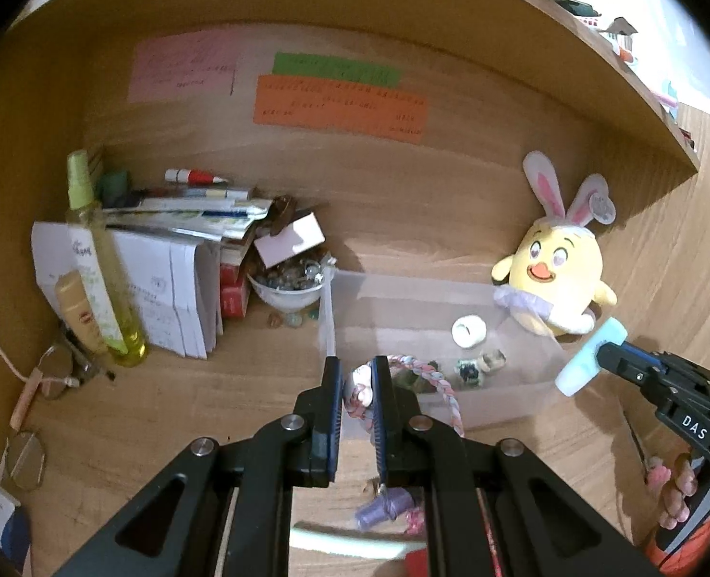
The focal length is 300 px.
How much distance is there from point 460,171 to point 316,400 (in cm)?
37.9

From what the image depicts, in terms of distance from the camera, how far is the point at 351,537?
6.35 inches

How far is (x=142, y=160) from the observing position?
0.282 metres

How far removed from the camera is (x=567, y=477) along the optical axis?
0.204 meters

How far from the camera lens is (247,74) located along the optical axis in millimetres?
257

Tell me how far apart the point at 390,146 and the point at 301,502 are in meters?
0.387

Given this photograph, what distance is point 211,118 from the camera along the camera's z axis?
0.915 ft

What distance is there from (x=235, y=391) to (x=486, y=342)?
12.61 inches

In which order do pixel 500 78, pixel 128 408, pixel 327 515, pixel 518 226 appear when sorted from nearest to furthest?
pixel 327 515 < pixel 128 408 < pixel 500 78 < pixel 518 226

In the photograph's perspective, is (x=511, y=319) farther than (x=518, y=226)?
No

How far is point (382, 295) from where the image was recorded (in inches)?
13.21

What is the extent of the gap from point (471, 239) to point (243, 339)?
35.9 centimetres

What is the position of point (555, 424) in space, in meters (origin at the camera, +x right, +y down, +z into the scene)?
(0.239, 0.162, 0.265)

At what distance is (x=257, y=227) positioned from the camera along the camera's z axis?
313 mm

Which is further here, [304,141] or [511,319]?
[511,319]

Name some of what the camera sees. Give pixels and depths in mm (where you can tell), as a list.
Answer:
- yellow spray bottle (97,263)
- pink-and-white braided bracelet (443,387)
- tube (592,361): 156 mm
- bin (330,312): 255 mm

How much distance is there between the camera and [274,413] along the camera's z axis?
245 mm

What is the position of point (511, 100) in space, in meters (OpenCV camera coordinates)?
(0.218, -0.264, 0.307)
